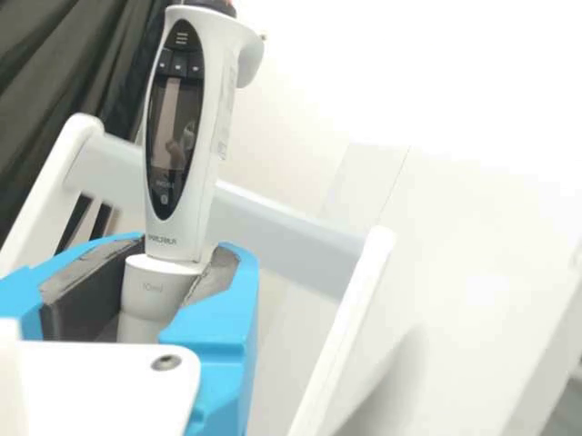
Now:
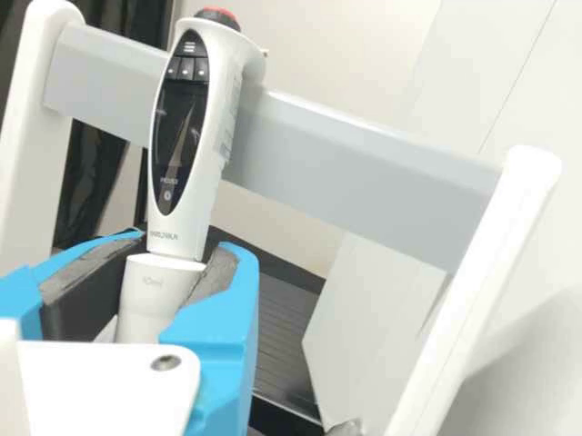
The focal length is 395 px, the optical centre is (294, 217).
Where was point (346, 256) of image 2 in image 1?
[277, 330]
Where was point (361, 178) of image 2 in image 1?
[286, 243]
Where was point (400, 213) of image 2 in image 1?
[309, 265]
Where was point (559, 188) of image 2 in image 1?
[410, 262]
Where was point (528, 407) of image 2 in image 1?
[397, 414]
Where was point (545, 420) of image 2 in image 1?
[406, 419]
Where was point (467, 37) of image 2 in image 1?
[363, 168]
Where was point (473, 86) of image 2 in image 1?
[365, 199]
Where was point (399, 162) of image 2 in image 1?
[309, 234]
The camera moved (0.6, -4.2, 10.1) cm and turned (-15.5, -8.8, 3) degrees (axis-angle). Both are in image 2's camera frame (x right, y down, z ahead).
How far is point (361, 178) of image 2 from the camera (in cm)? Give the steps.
Same point in image 1: (286, 243)
Lens distortion: small
With the camera's turn undone = (286, 243) rotated by (15.5, 8.8, -3) degrees = (346, 133)
Shift in y = 133 − 178 = -45 px
Pixels from centre = 133 − 217 = -84 px
Depth = (focal length × move down − pixels from centre × move ahead) ÷ shift = (395 × (-4.2) − (-84) × 10.1) ÷ (-45) = (-1659 − (-848.4)) ÷ (-45) = -810.6 ÷ (-45) = 18.0 cm
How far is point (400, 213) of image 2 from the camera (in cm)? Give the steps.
Same point in image 1: (309, 265)
Lens distortion: small
With the camera's turn undone = (309, 265) rotated by (15.5, 8.8, -3) degrees = (371, 155)
Shift in y = 155 − 213 = -58 px
Pixels from centre = 155 − 217 = -62 px
Depth = (focal length × move down − pixels from centre × move ahead) ÷ shift = (395 × (-4.2) − (-62) × 10.1) ÷ (-58) = (-1659 − (-626.2)) ÷ (-58) = -1032.8 ÷ (-58) = 17.8 cm
